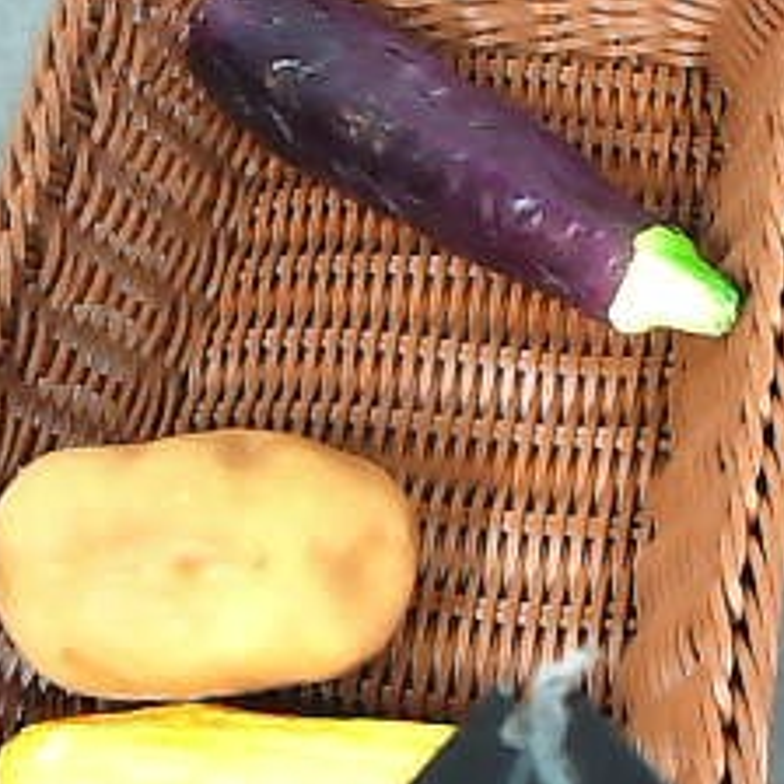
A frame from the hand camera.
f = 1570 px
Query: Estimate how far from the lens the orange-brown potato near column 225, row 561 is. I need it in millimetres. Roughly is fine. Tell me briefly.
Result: Looks like 319 millimetres.
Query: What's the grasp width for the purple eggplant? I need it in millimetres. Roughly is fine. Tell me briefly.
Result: Roughly 37 millimetres.
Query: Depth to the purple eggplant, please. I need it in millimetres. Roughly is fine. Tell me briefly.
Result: Depth: 386 millimetres.
